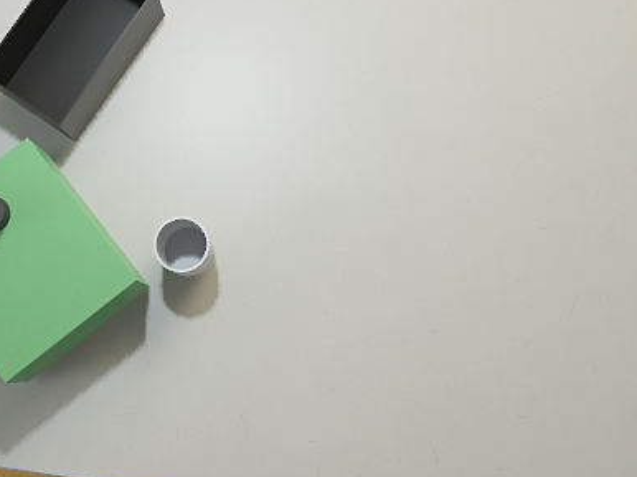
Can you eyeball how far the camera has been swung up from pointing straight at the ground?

6°.

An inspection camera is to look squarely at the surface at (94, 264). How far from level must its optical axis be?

90°.

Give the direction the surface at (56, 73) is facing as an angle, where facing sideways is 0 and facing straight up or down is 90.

90°.

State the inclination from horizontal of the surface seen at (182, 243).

0°.

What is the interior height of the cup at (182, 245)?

53 millimeters.

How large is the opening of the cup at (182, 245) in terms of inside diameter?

42 millimeters.

